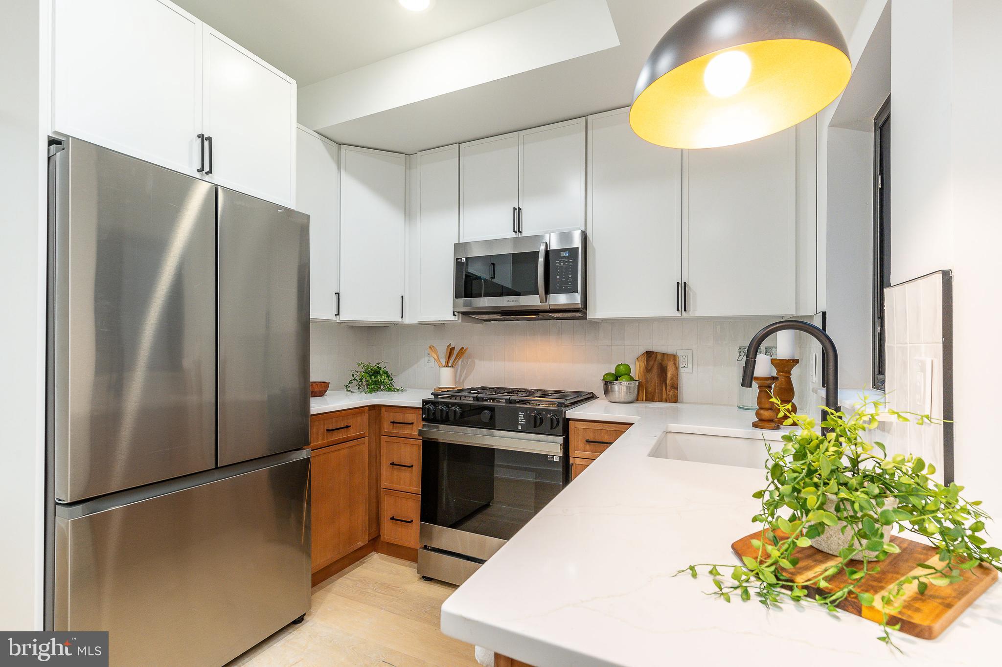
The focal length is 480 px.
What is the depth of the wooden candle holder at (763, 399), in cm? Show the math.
Endpoints: (766, 376), (766, 429)
Real size ≈ 20.7 cm
Size in the image = 429 - 376 = 53 px
Depth = focal length × real size / size in the image = 480 × 20.7 / 53 = 187.5 cm
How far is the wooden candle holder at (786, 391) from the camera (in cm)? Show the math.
Endpoints: (784, 358), (783, 424)
Real size ≈ 27.6 cm
Size in the image = √((784 - 783)² + (424 - 358)²) = 66 px
Depth = focal length × real size / size in the image = 480 × 27.6 / 66 = 200.7 cm
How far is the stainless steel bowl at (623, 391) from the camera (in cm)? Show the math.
Endpoints: (603, 391), (638, 391)
Real size ≈ 18.2 cm
Size in the image = 638 - 603 = 35 px
Depth = focal length × real size / size in the image = 480 × 18.2 / 35 = 249.6 cm
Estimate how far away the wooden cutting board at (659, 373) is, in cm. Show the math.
Endpoints: (656, 351), (656, 401)
Real size ≈ 27.7 cm
Size in the image = 401 - 351 = 50 px
Depth = focal length × real size / size in the image = 480 × 27.7 / 50 = 265.9 cm
